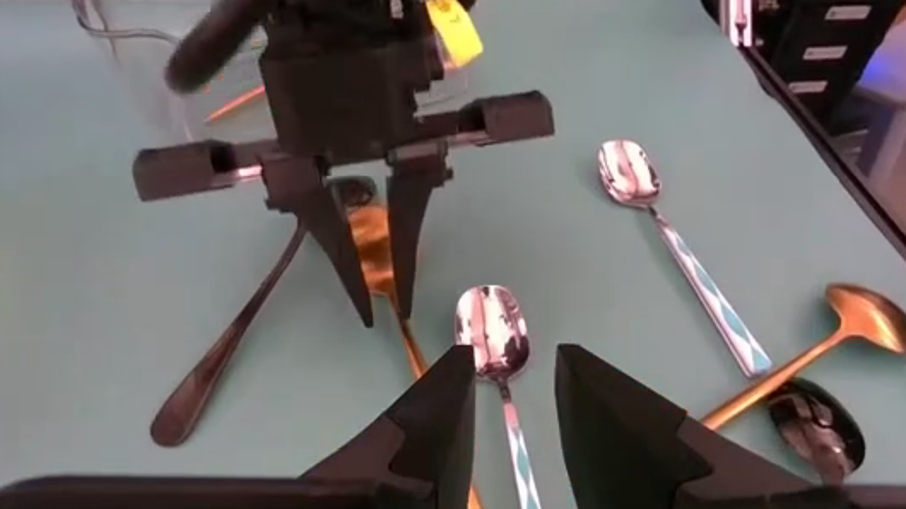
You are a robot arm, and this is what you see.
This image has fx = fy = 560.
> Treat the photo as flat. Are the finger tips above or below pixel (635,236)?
The finger tips appear below pixel (635,236) in the photo.
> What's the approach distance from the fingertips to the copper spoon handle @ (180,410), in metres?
Still 0.128 m.
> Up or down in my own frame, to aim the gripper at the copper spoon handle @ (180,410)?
Shift down.
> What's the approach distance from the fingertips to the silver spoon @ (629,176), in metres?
Still 0.259 m.
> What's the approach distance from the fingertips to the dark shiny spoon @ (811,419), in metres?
Still 0.119 m.
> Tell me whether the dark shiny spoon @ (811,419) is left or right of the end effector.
Easy: right.
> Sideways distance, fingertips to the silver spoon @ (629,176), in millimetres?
97 mm to the right.
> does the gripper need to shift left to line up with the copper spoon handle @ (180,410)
yep
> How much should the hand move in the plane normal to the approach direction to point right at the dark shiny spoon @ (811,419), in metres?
It's 0.151 m to the right and 0.095 m down.
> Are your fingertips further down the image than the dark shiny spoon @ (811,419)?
Nope.
